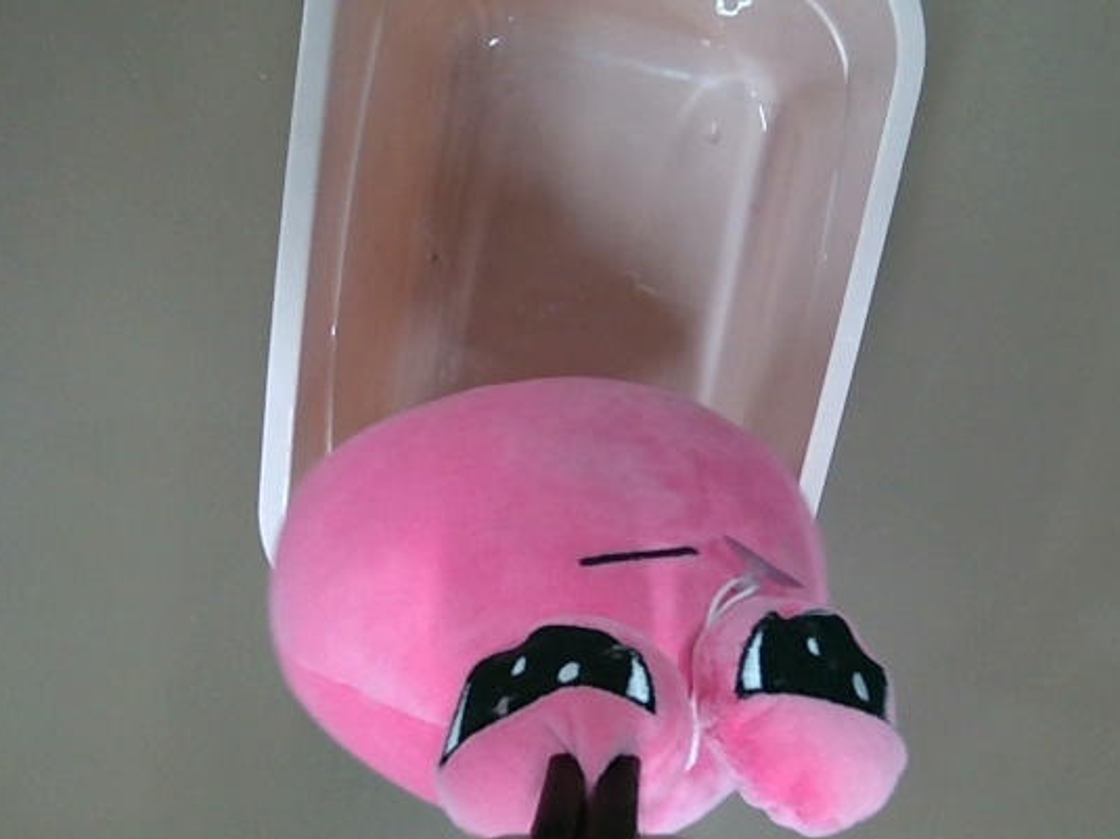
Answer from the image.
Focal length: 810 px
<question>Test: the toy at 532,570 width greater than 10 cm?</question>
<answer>Yes</answer>
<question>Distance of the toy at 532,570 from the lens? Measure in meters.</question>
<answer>0.213 m</answer>
